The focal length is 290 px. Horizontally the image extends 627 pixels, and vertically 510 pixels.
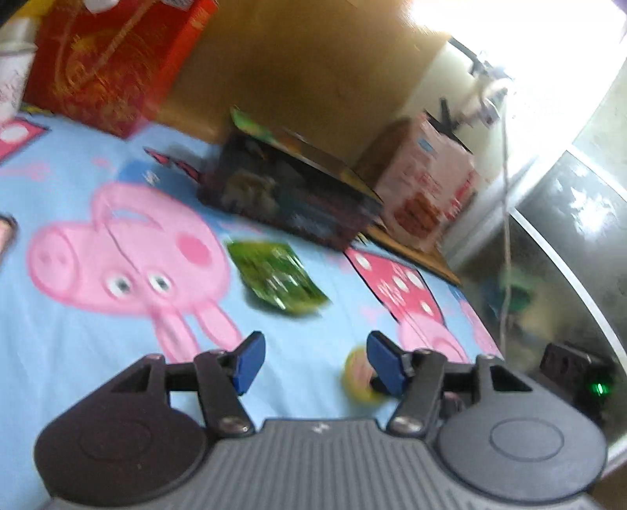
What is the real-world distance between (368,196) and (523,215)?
0.587 metres

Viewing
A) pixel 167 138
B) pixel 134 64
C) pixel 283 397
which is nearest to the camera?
pixel 283 397

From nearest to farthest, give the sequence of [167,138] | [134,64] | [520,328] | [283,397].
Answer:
[283,397], [134,64], [167,138], [520,328]

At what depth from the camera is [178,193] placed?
0.248 meters

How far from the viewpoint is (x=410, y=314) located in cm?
36.1

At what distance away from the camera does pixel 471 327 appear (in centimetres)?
48.7

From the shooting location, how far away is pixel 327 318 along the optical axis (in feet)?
0.839

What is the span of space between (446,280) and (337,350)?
44.7cm

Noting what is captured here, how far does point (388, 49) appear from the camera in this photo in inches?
14.31

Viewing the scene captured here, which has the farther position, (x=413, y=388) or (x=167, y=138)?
(x=167, y=138)

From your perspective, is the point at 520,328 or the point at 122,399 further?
the point at 520,328

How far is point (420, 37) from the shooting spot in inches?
14.08

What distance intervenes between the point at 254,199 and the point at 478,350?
0.419 meters

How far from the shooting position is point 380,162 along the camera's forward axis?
0.524 m

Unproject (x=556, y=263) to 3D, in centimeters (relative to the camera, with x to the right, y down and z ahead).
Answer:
(58.1, -1.1, 54.5)

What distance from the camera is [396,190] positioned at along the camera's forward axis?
505mm

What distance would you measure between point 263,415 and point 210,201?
0.200m

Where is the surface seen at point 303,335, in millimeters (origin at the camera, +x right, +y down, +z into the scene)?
(-13, 52, 223)

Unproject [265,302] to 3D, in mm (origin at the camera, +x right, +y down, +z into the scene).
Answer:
(-43, 27, 223)

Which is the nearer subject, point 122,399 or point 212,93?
point 122,399

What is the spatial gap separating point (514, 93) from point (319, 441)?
66.6 cm

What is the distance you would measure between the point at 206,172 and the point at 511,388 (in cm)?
29.1

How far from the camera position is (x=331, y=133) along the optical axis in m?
0.472
